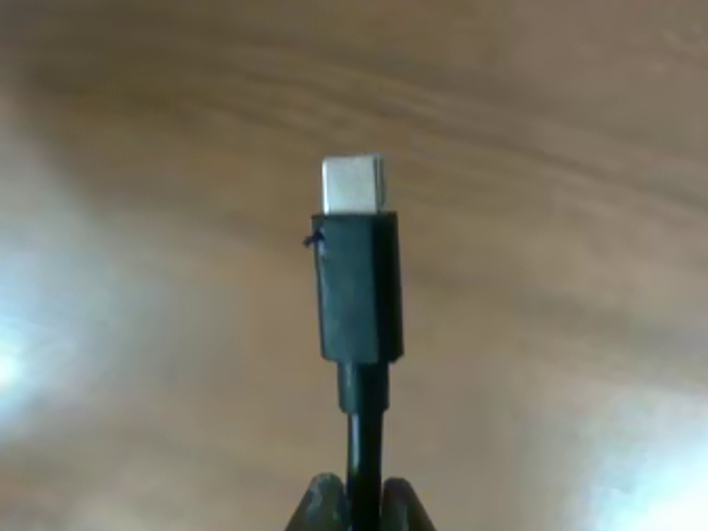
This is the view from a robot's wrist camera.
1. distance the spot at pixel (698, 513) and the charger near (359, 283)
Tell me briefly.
Looks like 31.6 cm.
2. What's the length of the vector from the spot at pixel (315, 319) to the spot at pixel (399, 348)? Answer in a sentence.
I'd say 26.2 cm.
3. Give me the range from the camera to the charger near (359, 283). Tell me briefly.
Roughly 9.0 cm from the viewpoint.
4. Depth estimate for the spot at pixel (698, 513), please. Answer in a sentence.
The depth is 32.9 cm.
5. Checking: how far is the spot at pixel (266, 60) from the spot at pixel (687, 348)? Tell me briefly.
24.7 cm
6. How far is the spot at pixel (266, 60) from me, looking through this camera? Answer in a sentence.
It's roughly 33.9 cm from the lens.
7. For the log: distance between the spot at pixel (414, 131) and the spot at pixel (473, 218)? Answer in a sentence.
That's roughly 5.1 cm.
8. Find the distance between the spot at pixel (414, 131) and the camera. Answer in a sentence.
I'd say 32.9 cm.
